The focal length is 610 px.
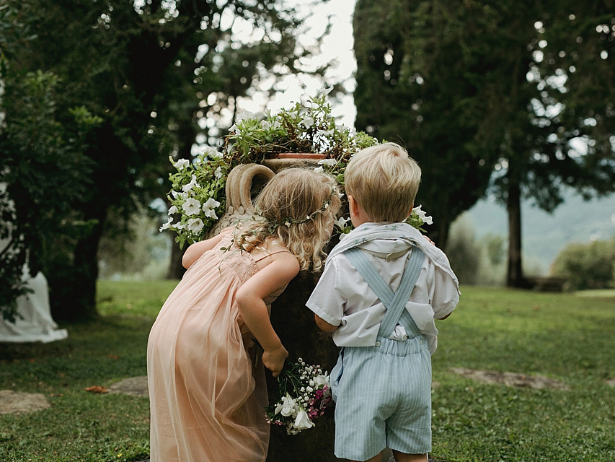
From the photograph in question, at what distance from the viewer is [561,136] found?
1511 centimetres

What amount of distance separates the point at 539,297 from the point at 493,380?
11166mm

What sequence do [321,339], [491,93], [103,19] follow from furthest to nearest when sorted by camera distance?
[491,93] > [103,19] > [321,339]

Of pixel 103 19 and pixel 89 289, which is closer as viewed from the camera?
pixel 103 19

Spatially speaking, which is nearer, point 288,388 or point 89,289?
point 288,388

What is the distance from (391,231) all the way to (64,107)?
763 centimetres

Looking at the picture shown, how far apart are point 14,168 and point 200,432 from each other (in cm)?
477

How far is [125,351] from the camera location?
25.3 ft

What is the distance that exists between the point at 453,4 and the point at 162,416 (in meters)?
13.6

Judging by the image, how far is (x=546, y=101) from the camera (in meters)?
17.5

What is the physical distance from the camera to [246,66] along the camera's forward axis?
2059cm

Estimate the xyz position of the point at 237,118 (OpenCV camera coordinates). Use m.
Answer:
(-0.39, -0.63, 3.43)

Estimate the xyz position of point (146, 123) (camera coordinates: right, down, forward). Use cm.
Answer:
(-247, -165, 943)

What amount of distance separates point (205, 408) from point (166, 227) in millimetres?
1043

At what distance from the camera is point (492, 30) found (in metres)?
13.9

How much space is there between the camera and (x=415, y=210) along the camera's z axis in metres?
3.18

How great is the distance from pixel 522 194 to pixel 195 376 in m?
20.8

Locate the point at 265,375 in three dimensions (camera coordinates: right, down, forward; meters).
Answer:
(-0.21, 0.73, 3.11)

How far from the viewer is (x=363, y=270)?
254 centimetres

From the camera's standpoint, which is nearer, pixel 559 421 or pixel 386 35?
pixel 559 421

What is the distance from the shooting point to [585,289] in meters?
33.4

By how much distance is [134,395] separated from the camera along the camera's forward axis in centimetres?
549

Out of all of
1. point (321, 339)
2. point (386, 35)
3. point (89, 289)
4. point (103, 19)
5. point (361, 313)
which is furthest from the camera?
point (386, 35)
